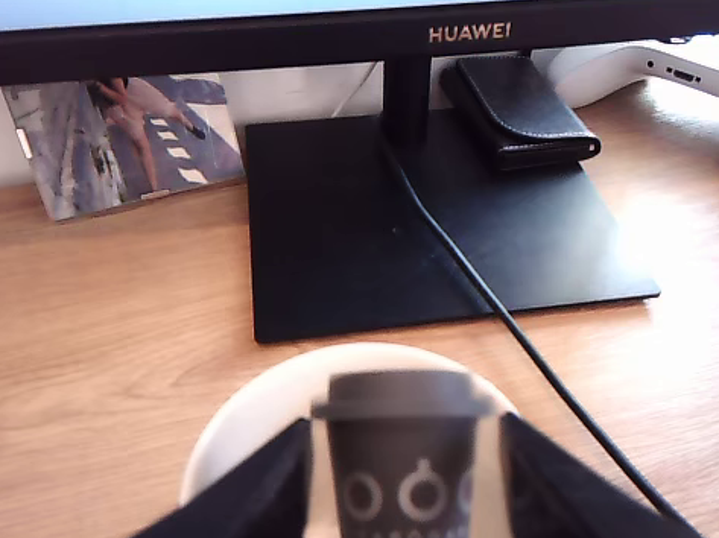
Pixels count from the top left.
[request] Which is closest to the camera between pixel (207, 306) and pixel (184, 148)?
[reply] That would be pixel (207, 306).
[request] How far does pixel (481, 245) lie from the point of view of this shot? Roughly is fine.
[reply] Maybe 33 cm.
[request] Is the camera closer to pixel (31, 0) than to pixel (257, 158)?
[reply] Yes.
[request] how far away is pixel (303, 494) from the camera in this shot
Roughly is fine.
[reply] The camera is 12 cm from pixel (303, 494).
